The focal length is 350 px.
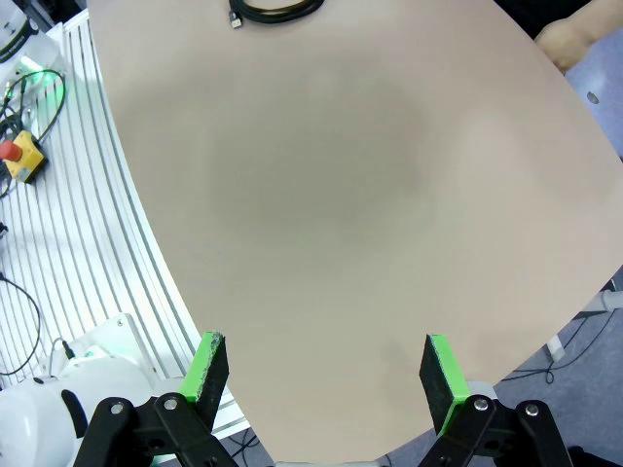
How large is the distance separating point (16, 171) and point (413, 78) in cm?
72.1

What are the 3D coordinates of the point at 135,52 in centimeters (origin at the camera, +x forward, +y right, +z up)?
(42.8, -26.5, 28.2)

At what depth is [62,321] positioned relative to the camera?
0.506 meters

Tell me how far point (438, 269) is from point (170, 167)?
320 mm

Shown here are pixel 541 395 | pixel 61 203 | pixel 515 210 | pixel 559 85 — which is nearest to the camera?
pixel 515 210

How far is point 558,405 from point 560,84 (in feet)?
4.273

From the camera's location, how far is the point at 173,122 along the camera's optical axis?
0.398 metres

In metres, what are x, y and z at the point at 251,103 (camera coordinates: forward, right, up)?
(0.396, -0.073, 0.164)

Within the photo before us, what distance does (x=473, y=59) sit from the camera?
1.302 feet

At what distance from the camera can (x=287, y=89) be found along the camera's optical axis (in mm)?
397

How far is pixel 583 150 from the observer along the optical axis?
0.366m

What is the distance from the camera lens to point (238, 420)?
1.521 ft

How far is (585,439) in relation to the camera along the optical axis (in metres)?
1.034

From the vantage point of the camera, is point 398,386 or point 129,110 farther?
point 129,110

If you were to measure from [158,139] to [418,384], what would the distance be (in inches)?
16.04

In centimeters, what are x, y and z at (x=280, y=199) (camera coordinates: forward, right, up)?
(37.1, -3.4, 4.3)

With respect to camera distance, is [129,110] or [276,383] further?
[129,110]

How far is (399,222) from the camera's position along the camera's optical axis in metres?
0.360

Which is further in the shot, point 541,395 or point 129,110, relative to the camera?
point 541,395

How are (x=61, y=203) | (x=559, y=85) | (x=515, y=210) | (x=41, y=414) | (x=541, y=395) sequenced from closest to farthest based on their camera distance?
(x=41, y=414)
(x=515, y=210)
(x=559, y=85)
(x=61, y=203)
(x=541, y=395)

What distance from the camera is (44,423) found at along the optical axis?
0.248 m

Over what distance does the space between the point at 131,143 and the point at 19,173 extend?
1.230ft

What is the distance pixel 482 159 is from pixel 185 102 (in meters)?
0.367
